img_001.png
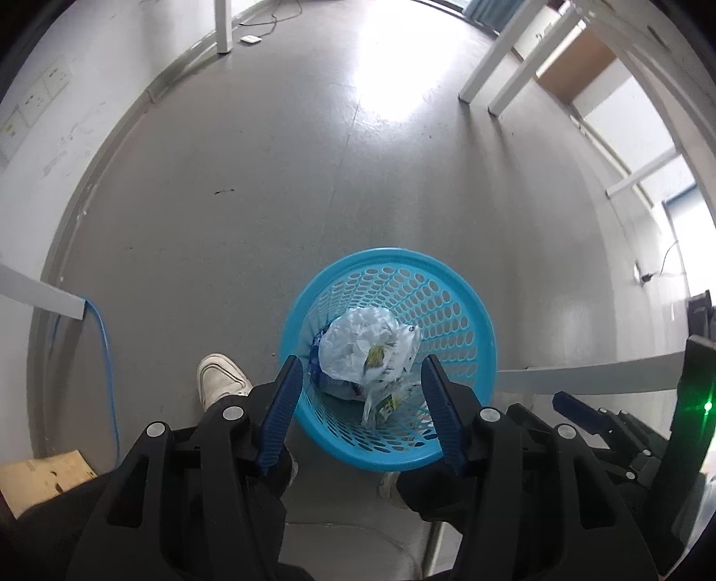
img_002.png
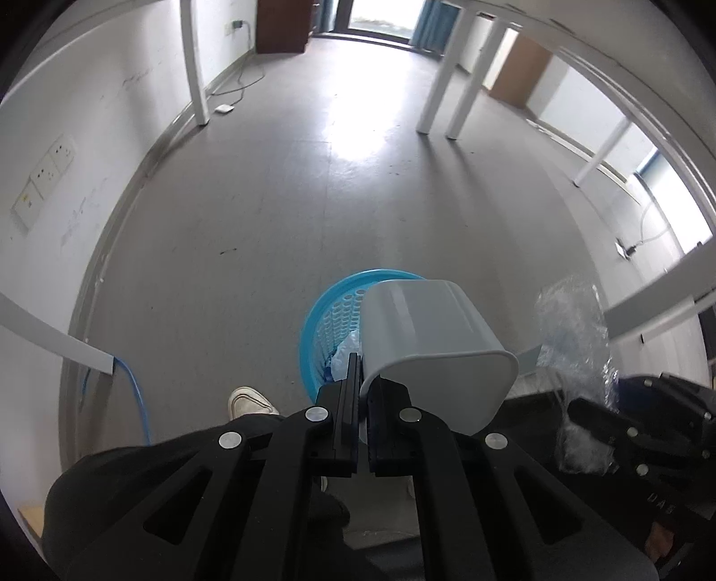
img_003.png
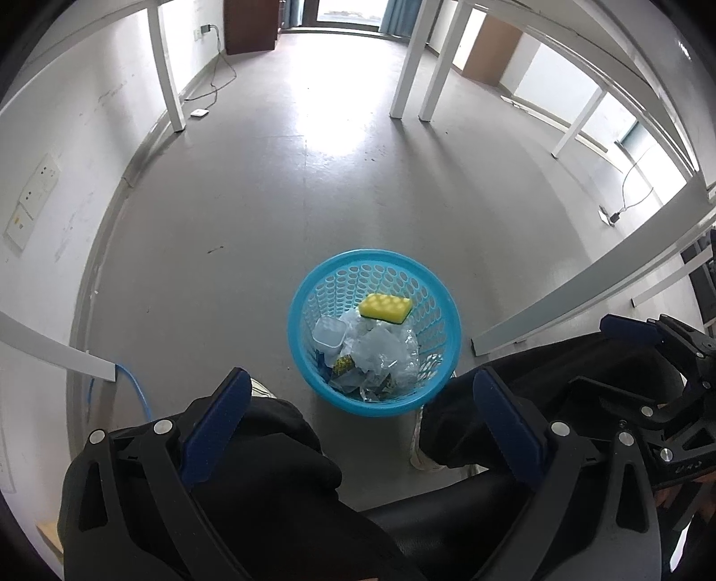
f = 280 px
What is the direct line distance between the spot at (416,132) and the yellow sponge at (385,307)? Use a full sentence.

The estimated distance from the yellow sponge at (385,307) to the spot at (416,132) is 92.3 cm.

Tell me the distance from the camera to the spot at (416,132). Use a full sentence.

Relative to the camera, the spot at (416,132) sits at a depth of 102.7 cm.

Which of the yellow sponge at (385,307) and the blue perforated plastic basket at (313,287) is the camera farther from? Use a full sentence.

Between the yellow sponge at (385,307) and the blue perforated plastic basket at (313,287), the greater distance from the camera belongs to the yellow sponge.

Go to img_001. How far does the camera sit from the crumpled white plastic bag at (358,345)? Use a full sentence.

From the lens, the crumpled white plastic bag at (358,345) is about 40.5 cm away.

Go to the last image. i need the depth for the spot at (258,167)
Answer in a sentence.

The distance between the camera and the spot at (258,167) comes out to 80.7 cm.

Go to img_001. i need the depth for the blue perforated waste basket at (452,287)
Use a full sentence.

The blue perforated waste basket at (452,287) appears at a camera distance of 34.0 cm.

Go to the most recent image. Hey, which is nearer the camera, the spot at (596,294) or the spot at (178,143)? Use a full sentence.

Checking the spot at (596,294) against the spot at (178,143), the one with less depth is the spot at (596,294).

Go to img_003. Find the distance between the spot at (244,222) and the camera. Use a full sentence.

Measured from the camera, the spot at (244,222) is 71.4 cm away.

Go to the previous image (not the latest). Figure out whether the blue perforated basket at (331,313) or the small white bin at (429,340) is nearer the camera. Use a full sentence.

In the comparison between the small white bin at (429,340) and the blue perforated basket at (331,313), the closer to the camera is the small white bin.

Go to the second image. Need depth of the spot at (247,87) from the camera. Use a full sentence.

The picture puts the spot at (247,87) at a depth of 107.5 cm.

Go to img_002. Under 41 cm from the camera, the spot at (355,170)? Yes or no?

No

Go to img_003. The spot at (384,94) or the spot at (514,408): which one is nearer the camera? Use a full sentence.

Between the spot at (384,94) and the spot at (514,408), the one more in the foreground is the spot at (514,408).

